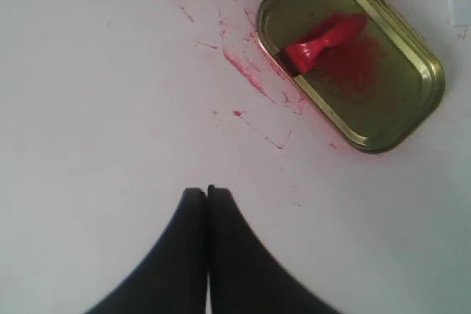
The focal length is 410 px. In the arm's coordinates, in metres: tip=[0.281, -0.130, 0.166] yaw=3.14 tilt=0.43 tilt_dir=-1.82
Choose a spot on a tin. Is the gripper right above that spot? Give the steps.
Tin: pixel (380, 91)
Where the gripper would land: (176, 170)
Offset right in the picture ≈ 0.142 m
Offset up in the picture ≈ 0.053 m
Picture right, in the arm's axes = (cos(yaw), sin(yaw)) = (cos(3.14), sin(3.14)) = (-1.000, 0.002)
Picture up, in the arm's axes = (-sin(yaw), cos(yaw)) = (-0.002, -1.000)
Move = offset right · picture right + offset up · picture up = 0.142 · (-1.000, 0.002) + 0.053 · (-0.002, -1.000) = (-0.142, -0.053) m
Goal = tip + move = (0.281, -0.130) + (-0.142, -0.053) = (0.139, -0.183) m
Distance to move = √((-0.142)² + (-0.053)²) = 0.152 m
Lined up (within 0.02 m)? 0.152 ≥ 0.02, so no
